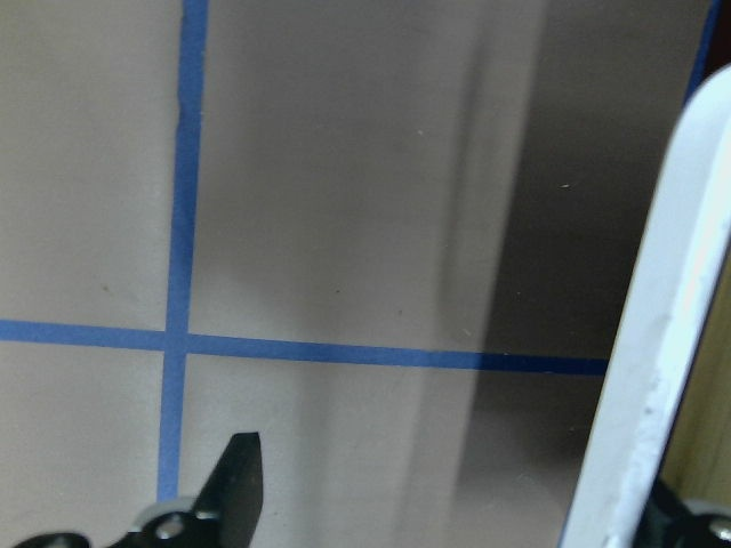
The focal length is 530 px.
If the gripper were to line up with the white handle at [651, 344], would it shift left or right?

right

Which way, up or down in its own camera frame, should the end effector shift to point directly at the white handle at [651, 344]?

up

